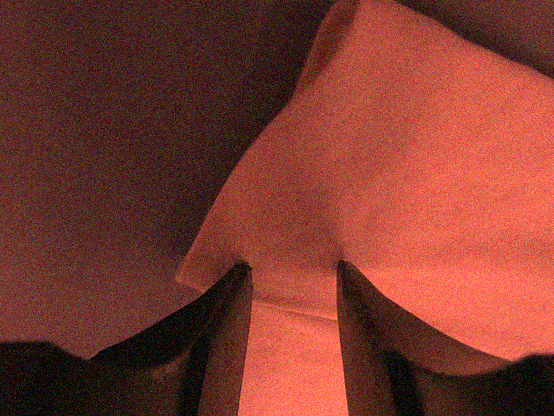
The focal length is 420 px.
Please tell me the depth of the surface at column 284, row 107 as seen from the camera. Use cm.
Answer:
Around 11.9 cm.
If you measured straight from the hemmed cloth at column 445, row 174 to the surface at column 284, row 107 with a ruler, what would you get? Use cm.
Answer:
They're about 5.7 cm apart.
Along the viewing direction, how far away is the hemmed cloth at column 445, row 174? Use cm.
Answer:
Roughly 13.4 cm from the viewpoint.
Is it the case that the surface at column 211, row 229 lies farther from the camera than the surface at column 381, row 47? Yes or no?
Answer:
yes
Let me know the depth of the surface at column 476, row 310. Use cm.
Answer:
It's 16.9 cm away.
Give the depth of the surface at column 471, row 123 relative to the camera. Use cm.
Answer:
12.4 cm or so.
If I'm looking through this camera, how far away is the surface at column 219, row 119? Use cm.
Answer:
The surface at column 219, row 119 sits about 11.8 cm away.
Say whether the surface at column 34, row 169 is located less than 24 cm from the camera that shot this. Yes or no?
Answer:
yes
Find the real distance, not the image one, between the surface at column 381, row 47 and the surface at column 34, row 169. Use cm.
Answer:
~10.1 cm
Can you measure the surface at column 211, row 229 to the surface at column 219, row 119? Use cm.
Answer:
They're about 3.5 cm apart.
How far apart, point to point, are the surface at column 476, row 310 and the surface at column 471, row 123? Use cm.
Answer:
~8.4 cm
